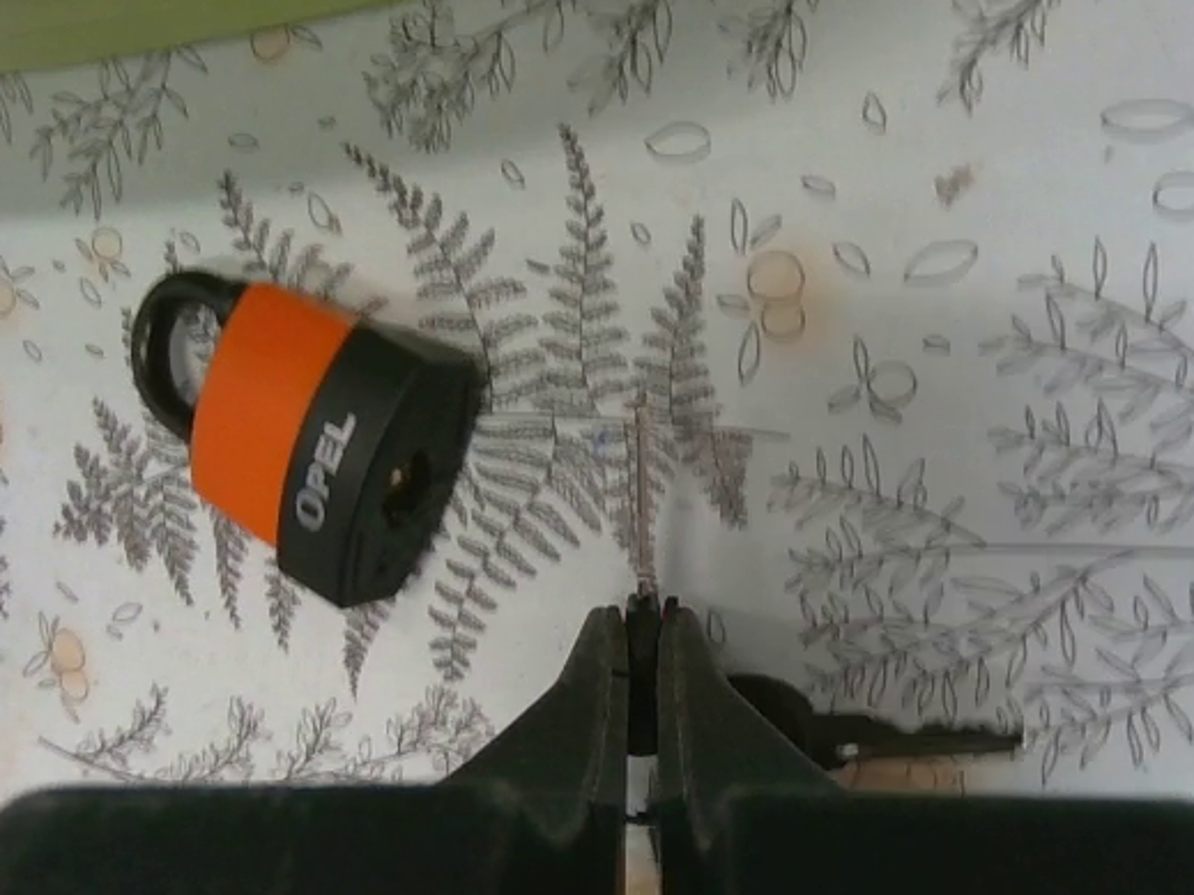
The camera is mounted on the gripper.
### Estimate the padlock @ x=325, y=429's real width, not how big it looks in the image. (in cm)
4.1 centimeters

